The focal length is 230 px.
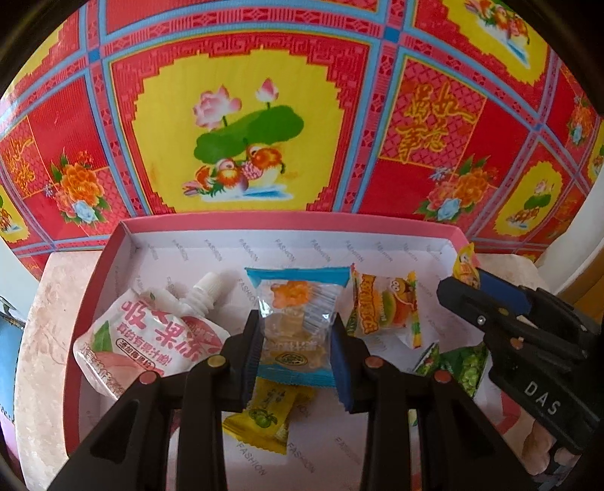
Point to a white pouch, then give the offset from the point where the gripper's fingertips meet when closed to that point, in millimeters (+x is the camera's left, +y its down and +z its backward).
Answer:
[151,340], offset (70, 6, 36)

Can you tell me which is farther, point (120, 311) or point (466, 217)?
point (466, 217)

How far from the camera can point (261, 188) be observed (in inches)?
5.41

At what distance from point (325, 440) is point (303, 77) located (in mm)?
186

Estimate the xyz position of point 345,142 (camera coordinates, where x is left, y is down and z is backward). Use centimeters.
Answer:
(-2.9, -6.4, -11.4)

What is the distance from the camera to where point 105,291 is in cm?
11.9

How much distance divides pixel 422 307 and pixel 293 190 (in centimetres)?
12.7

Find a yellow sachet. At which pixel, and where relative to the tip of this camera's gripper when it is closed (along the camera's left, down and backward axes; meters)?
(264, 416), offset (0.013, 0.041, 0.039)

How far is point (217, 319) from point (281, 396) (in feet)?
0.20

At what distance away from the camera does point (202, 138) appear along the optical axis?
0.11 meters

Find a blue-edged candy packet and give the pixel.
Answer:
(296,321)

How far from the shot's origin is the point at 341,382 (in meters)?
0.08

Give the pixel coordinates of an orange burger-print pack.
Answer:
(381, 306)

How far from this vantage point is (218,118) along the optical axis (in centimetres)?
9.8

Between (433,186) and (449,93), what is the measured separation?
0.07 meters

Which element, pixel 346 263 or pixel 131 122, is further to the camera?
pixel 346 263

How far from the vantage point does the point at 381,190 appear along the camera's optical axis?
14.3 centimetres

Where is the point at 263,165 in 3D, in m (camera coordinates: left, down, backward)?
(0.017, -0.053, -0.125)

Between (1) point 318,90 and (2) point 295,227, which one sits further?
(2) point 295,227

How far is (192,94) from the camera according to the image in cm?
8.4

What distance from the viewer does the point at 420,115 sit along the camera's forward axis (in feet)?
0.32
